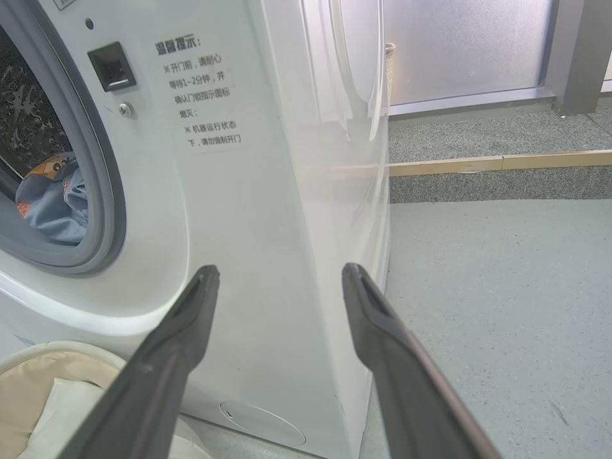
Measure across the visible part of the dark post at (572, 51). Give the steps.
Real size ≈ 12.9 cm
Opposite edges: (550, 46), (608, 61)
Apparent size = √((608 - 550)² + (61 - 46)²) = 60 px
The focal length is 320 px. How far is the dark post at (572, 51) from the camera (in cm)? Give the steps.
Depth = focal length · real size / apparent size = 320 · 12.9 / 60 = 68.8 cm
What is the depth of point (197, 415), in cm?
43.7
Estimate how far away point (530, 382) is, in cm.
40.9
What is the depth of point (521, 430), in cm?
37.0
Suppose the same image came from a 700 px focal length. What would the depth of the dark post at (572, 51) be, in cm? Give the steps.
Depth = focal length · real size / apparent size = 700 · 12.9 / 60 = 150.5 cm
